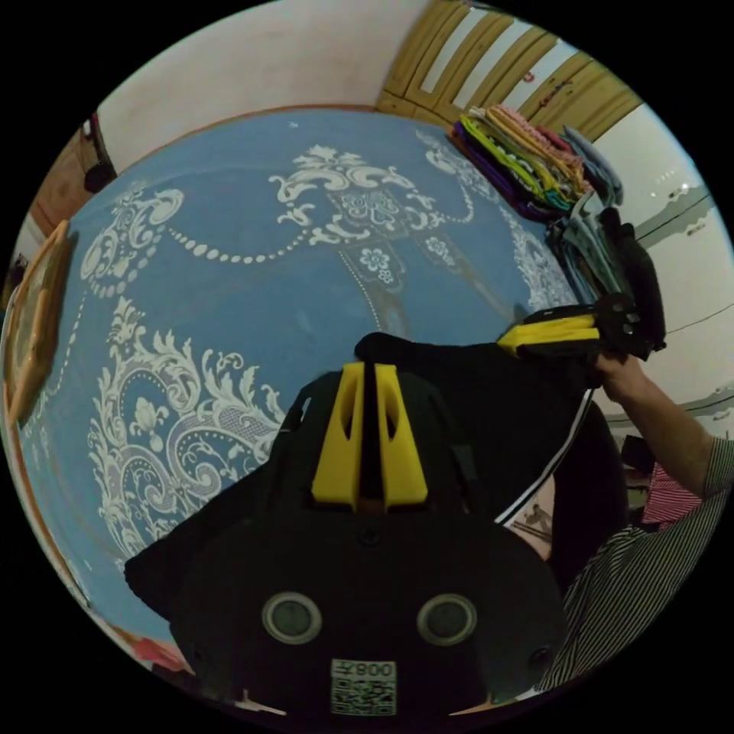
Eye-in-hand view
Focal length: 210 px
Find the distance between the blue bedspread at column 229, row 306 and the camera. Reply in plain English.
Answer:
About 9.4 in.
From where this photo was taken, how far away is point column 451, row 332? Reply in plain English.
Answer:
That's 12.7 in.
